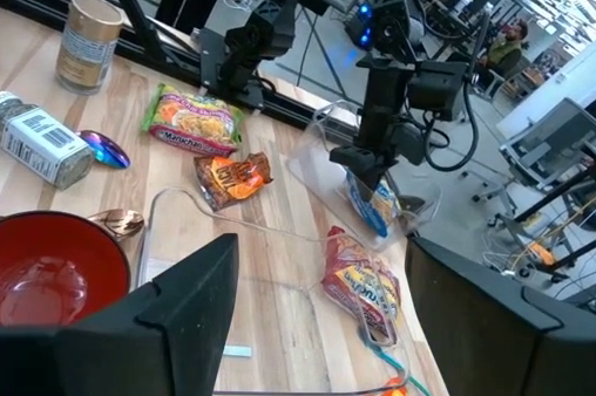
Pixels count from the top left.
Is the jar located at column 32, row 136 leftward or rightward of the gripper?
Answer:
left
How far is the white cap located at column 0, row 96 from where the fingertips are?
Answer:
41.8 centimeters
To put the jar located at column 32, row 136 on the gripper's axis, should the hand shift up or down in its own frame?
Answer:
down
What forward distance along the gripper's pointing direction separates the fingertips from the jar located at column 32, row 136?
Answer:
27.0 centimeters
